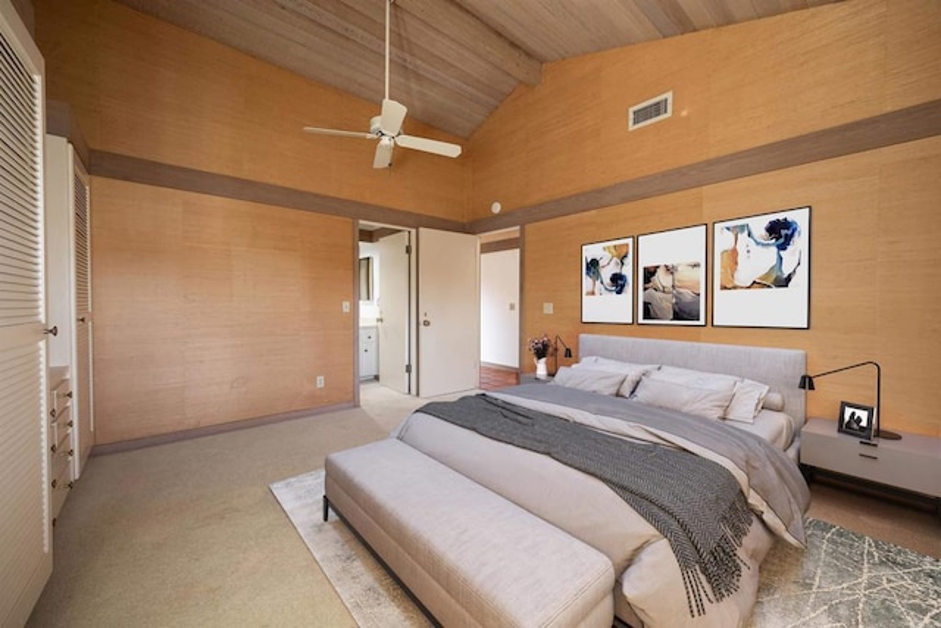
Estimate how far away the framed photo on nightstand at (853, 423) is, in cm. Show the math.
Edge pixels: (856, 403), (856, 437)
Real size ≈ 22.0 cm
Size in pixels = 437 − 403 = 34 px
Focal length ≈ 380 px
Distance = focal length × real size / size in pixels = 380 × 22.0 / 34 = 245.9 cm
